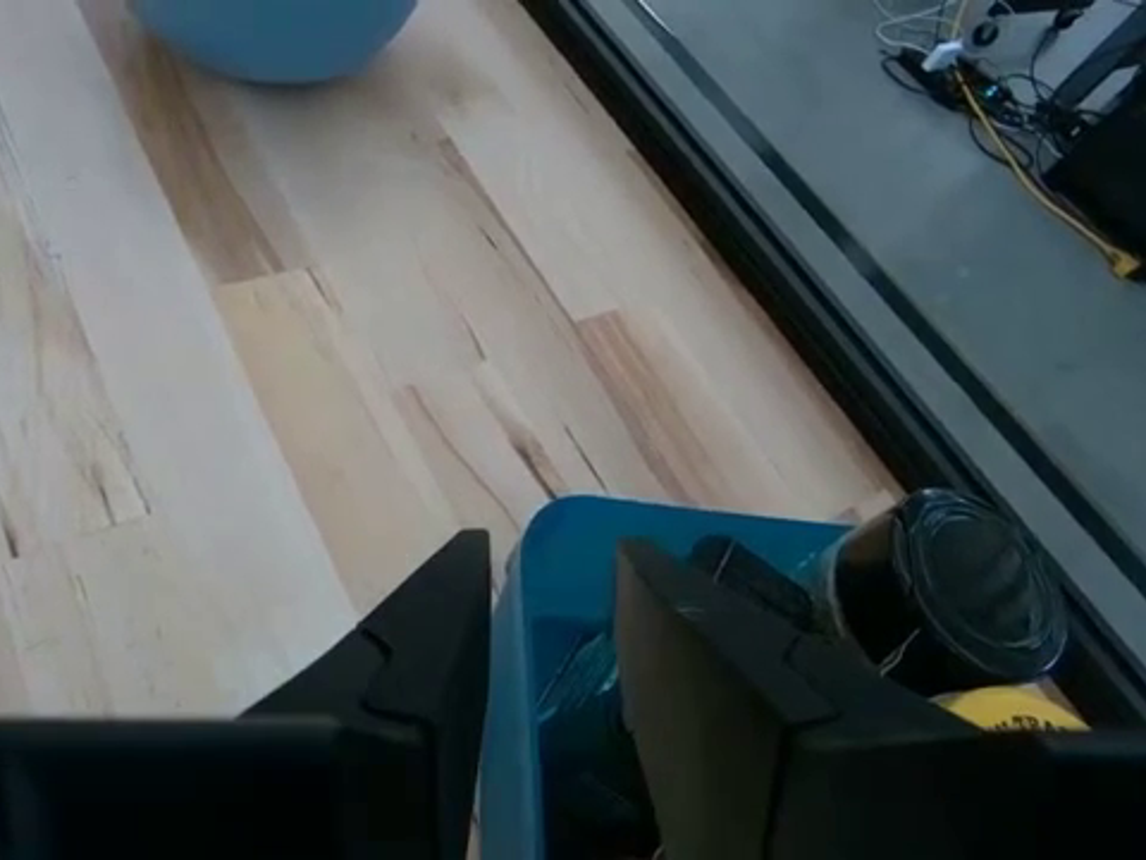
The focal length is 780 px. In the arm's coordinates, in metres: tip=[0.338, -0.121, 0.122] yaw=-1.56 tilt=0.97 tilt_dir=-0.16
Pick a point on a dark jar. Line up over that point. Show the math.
Dark jar: pixel (949, 586)
Where the gripper would land: (400, 762)
Offset right in the image: about 0.098 m
Offset up in the image: about 0.020 m
Image right, in the arm's axes = (cos(yaw), sin(yaw)) = (cos(-1.56), sin(-1.56)) = (0.011, -1.000)
Image up, in the arm's axes = (-sin(yaw), cos(yaw)) = (1.000, 0.011)
Move = offset right * image right + offset up * image up = 0.098 * (0.011, -1.000) + 0.020 * (1.000, 0.011) = (0.021, -0.098) m
Goal = tip + move = (0.338, -0.121) + (0.021, -0.098) = (0.359, -0.219) m
Distance to move = sqrt(0.021^2 + (-0.098)^2) = 0.100 m
Lined up before the move (within 0.02 m)? 0.100 >= 0.02, so no
